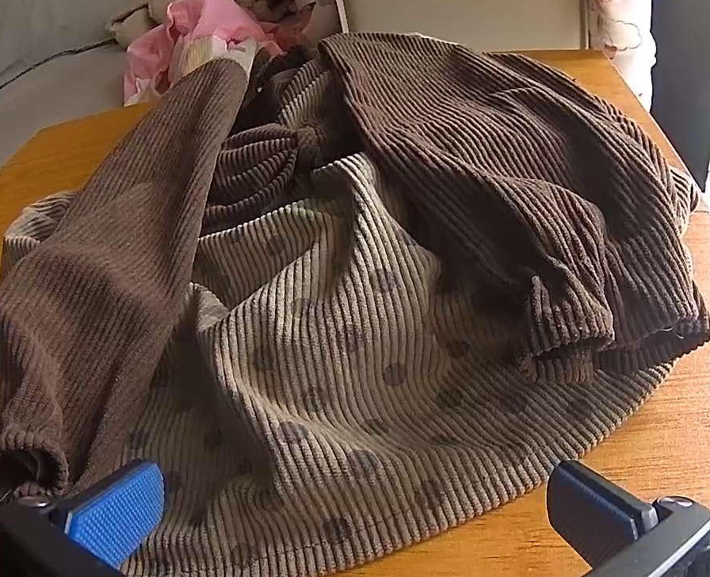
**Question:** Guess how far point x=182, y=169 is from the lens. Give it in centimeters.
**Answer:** approx. 30.6 cm

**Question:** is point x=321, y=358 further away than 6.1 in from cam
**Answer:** yes

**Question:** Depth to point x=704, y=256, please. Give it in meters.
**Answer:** approx. 0.247 m

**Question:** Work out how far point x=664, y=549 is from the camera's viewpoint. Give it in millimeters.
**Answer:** approx. 68 mm

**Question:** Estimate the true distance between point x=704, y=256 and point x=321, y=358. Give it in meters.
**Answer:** approx. 0.189 m

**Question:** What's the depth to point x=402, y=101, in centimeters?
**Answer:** approx. 31.9 cm

